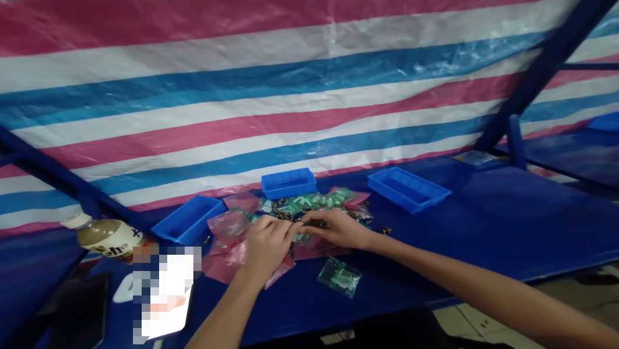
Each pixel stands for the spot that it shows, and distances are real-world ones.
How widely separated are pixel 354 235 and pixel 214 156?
0.42 metres

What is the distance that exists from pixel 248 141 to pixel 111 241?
39.3 centimetres

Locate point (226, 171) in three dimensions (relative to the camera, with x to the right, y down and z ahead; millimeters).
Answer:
(-248, -13, 518)

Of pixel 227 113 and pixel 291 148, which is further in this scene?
pixel 291 148

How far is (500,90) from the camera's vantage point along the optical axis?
525mm

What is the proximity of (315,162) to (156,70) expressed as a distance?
462 mm

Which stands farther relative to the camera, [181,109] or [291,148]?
[291,148]

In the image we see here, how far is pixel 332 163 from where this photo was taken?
23.27 inches

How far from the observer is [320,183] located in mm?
575

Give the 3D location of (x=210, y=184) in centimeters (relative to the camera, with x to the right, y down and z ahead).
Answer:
(-29.8, 3.8, 51.8)

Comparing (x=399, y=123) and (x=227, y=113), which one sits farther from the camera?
(x=399, y=123)

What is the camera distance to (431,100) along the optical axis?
51.8cm

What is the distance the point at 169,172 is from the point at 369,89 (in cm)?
57.6

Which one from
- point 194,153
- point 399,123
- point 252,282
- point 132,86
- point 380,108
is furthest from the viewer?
point 399,123

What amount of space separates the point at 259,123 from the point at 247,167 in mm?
176

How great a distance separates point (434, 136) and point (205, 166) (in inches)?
26.87

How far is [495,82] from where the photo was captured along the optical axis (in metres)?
0.50

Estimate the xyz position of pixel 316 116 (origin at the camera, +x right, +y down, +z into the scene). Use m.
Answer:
(0.016, -0.194, 0.464)

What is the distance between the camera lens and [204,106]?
0.39 metres

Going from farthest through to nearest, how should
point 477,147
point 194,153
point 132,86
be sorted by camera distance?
point 477,147
point 194,153
point 132,86

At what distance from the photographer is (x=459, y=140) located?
630 mm

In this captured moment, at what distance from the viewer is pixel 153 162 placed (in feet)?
1.38

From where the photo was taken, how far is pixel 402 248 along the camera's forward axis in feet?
0.99
